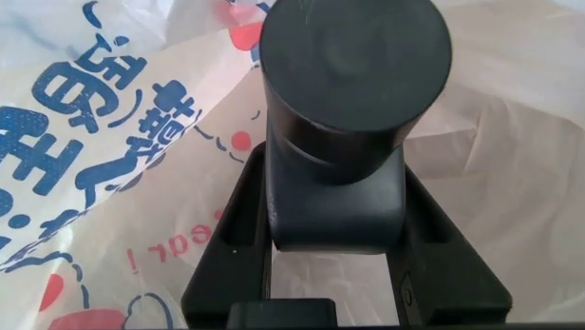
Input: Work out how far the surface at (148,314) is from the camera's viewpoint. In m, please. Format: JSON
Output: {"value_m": 0.159}
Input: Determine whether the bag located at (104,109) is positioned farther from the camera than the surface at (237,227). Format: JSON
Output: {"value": true}
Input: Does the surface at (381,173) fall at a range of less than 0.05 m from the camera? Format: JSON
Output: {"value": false}
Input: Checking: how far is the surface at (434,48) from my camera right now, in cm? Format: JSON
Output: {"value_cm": 5.7}
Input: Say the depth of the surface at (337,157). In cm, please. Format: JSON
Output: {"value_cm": 6.4}
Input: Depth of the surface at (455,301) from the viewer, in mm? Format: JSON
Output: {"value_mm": 66}
